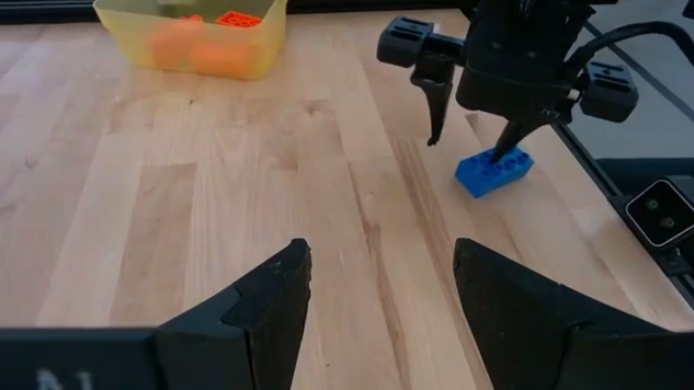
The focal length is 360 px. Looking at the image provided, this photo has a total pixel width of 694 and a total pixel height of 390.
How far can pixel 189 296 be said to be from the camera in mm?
251

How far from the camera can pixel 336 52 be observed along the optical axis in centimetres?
45.5

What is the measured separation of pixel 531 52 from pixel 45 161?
1.326ft

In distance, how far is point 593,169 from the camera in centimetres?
34.6

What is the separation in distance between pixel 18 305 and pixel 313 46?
1.285ft

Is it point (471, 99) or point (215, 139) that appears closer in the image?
point (471, 99)

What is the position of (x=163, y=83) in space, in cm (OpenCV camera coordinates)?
(-20.7, -12.6, 40.1)

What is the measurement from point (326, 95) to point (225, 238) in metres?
0.200

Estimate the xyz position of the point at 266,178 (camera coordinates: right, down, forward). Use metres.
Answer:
(-0.072, -0.015, 0.322)

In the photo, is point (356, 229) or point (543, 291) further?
point (356, 229)

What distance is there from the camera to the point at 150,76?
0.409 m

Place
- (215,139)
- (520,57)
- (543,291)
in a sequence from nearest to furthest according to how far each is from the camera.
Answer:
(543,291) → (520,57) → (215,139)

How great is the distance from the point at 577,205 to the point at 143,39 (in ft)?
1.547

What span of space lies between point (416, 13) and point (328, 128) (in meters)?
0.291

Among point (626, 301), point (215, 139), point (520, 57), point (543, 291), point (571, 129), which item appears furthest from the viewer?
point (571, 129)

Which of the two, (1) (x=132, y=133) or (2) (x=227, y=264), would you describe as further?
(1) (x=132, y=133)

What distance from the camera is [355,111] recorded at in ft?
1.262

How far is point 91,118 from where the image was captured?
1.182 ft

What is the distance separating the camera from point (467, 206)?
12.27 inches

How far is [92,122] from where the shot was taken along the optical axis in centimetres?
35.7

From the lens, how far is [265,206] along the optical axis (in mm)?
303

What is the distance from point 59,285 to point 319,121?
10.12 inches

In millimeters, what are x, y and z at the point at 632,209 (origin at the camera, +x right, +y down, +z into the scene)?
(242, 12, 296)
